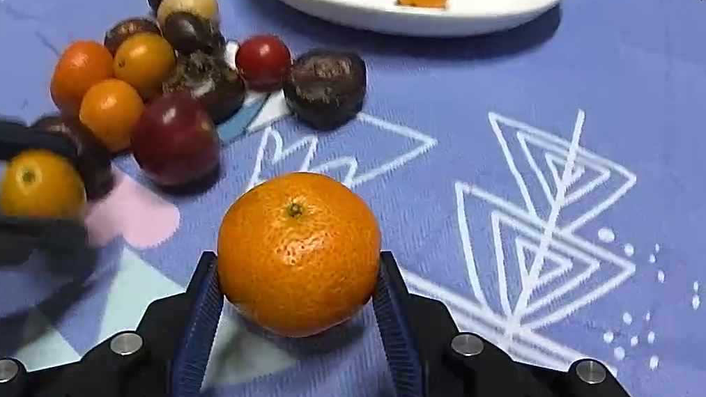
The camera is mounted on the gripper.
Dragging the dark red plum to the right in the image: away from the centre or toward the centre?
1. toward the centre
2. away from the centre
1
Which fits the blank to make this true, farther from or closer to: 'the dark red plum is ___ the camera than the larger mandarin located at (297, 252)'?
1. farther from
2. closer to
1
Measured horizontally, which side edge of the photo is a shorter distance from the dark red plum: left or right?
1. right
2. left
2
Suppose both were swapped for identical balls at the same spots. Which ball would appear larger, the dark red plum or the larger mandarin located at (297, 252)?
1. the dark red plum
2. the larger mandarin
2
